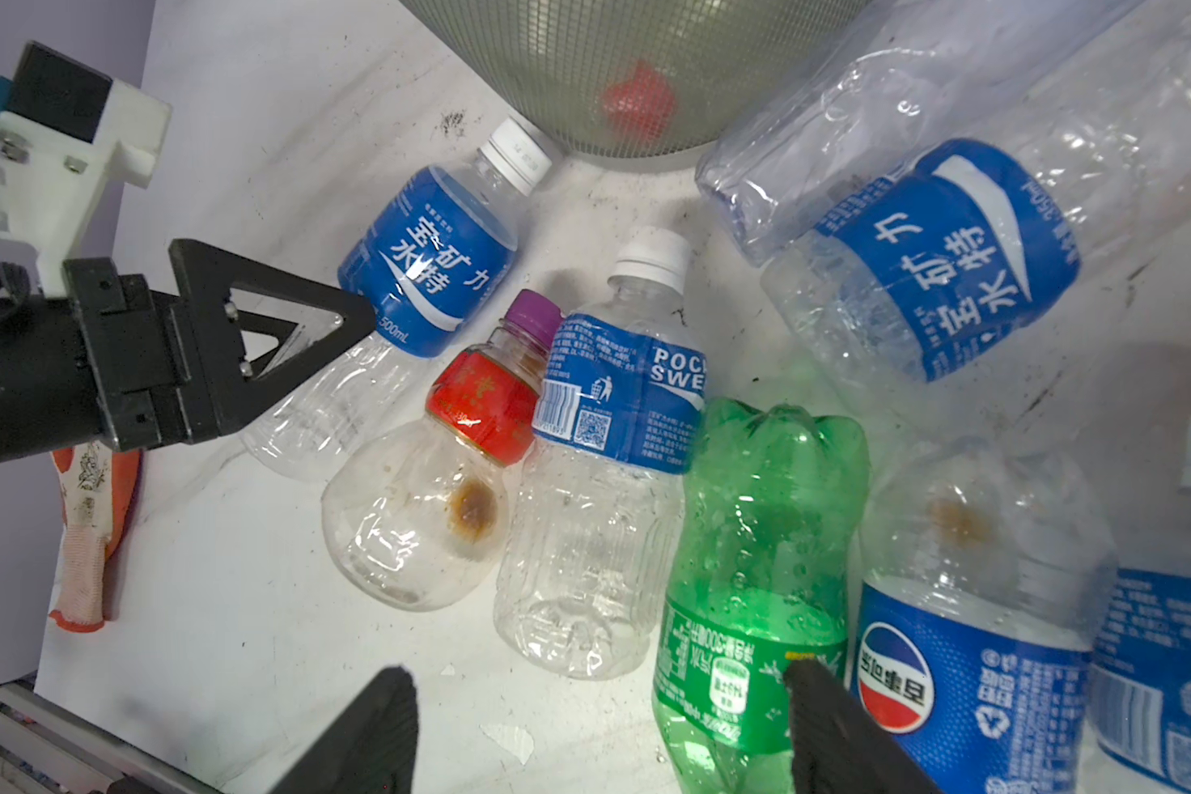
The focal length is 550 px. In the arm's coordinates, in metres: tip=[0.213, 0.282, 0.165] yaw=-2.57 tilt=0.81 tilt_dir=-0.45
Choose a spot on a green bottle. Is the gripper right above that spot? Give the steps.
Green bottle: pixel (760, 565)
Spot straight below the gripper: (726, 599)
Offset right in the picture ≈ 0.010 m
Offset up in the picture ≈ 0.010 m
Picture right, in the arm's axes = (cos(yaw), sin(yaw)) = (cos(-2.57), sin(-2.57)) = (-0.841, -0.541)
Picture up, in the arm's axes = (-sin(yaw), cos(yaw)) = (0.541, -0.841)
Move = offset right × picture right + offset up × picture up = 0.010 × (-0.841, -0.541) + 0.010 × (0.541, -0.841) = (-0.003, -0.014) m
Goal = tip + move = (0.213, 0.282) + (-0.003, -0.014) = (0.210, 0.268) m
Distance to move = √((-0.003)² + (-0.014)²) = 0.014 m
Lined up (within 0.02 m)? 0.014 < 0.02, so yes
